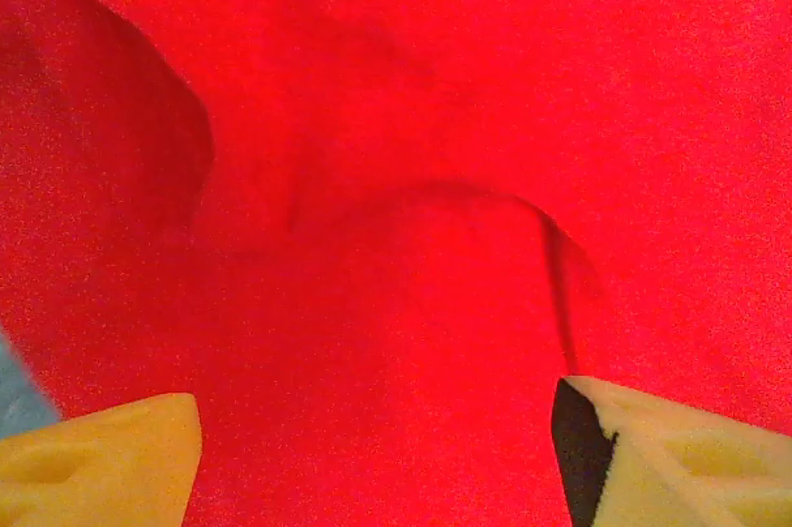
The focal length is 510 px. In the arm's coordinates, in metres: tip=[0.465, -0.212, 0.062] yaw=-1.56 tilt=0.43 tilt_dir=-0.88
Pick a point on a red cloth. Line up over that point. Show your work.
Red cloth: pixel (405, 77)
Going straight down, the gripper lands at: (320, 321)
Error right in the picture ≈ 0.023 m
Error up in the picture ≈ 0.062 m
Picture right, in the arm's axes = (cos(yaw), sin(yaw)) = (cos(-1.56), sin(-1.56)) = (0.011, -1.000)
Picture up, in the arm's axes = (-sin(yaw), cos(yaw)) = (1.000, 0.011)
Move = error right × picture right + error up × picture up = 0.023 × (0.011, -1.000) + 0.062 × (1.000, 0.011) = (0.062, -0.022) m
Target = tip + move = (0.465, -0.212) + (0.062, -0.022) = (0.527, -0.234) m
Length of the move = √(0.062² + (-0.022)²) = 0.066 m
Lined up already (within 0.02 m)? 0.066 ≥ 0.02, so no
